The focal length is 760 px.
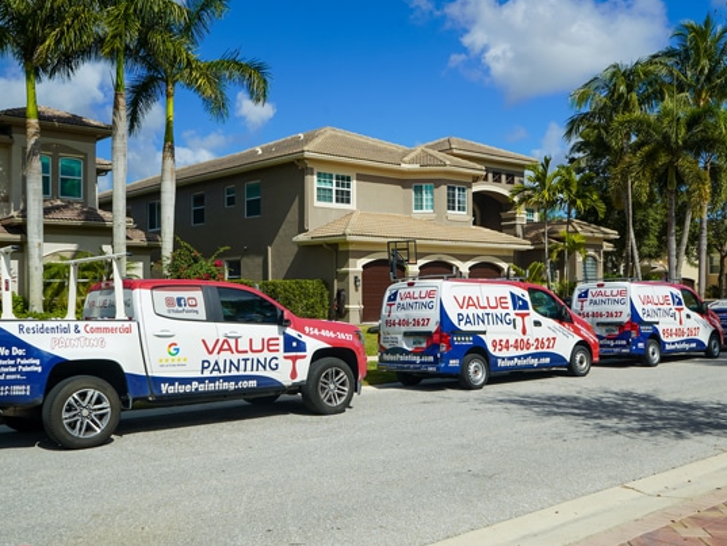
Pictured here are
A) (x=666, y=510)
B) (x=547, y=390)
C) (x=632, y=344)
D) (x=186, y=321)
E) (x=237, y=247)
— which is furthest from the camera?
(x=237, y=247)

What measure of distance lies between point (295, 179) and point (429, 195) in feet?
20.0

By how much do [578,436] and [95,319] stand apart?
6.15 metres

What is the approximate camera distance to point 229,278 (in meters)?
31.7

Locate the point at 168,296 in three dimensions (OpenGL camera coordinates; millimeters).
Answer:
(-2439, -289, -9602)

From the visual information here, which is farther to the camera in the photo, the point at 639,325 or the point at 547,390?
the point at 639,325

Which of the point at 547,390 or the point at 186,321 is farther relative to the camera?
the point at 547,390

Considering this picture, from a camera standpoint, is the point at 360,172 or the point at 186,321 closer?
the point at 186,321

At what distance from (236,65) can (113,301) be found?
16.4m

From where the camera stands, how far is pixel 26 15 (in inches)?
828

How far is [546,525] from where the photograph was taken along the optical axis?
237 inches

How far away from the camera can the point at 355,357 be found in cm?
1135

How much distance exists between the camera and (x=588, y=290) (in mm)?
18203

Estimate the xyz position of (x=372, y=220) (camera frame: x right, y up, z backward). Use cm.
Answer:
(37, 202, -2922)

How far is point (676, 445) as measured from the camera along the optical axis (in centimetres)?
896

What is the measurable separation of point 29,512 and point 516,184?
32120 mm

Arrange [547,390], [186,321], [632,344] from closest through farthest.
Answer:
1. [186,321]
2. [547,390]
3. [632,344]

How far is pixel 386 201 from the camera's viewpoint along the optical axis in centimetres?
3132

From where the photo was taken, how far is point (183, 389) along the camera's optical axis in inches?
373

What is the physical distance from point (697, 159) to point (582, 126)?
7426 mm

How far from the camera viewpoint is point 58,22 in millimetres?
20747

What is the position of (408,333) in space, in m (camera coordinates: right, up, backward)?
(0.81, -1.10, -13.79)

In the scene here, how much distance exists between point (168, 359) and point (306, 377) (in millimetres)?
2129
